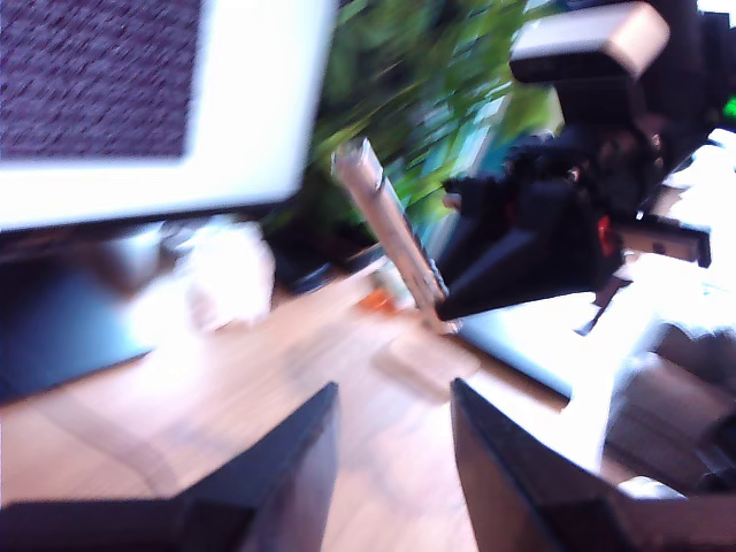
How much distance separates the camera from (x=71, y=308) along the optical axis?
19.31 inches

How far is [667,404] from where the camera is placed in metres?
0.630

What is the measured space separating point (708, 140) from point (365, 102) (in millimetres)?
446

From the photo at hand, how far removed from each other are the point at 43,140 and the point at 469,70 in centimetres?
56.6

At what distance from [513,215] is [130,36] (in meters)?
0.302

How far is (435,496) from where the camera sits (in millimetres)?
456

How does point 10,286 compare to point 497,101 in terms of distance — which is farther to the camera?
point 497,101

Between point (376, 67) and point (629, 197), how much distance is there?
1.475ft

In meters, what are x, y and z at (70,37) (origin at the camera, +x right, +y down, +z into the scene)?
(-0.206, -0.166, 0.346)

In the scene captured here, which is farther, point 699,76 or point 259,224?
point 259,224

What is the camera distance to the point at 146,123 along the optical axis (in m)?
0.416

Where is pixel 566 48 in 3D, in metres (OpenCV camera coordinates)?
(0.088, -0.114, 0.249)

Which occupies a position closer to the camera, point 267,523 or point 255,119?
point 267,523

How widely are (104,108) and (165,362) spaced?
224 mm

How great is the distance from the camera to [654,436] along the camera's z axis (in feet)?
1.999

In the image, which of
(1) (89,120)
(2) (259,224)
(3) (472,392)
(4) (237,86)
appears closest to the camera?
(3) (472,392)

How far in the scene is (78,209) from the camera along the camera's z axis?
403 mm

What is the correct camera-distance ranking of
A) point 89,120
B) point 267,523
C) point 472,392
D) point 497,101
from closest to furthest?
point 267,523 < point 472,392 < point 89,120 < point 497,101

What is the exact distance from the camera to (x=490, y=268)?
0.260 metres

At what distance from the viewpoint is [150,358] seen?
48.1 centimetres

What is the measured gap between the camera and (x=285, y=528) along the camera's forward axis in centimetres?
8.8

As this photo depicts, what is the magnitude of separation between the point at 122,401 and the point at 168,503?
421 mm

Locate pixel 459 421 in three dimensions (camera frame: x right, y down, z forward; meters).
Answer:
(0.018, 0.030, 0.117)
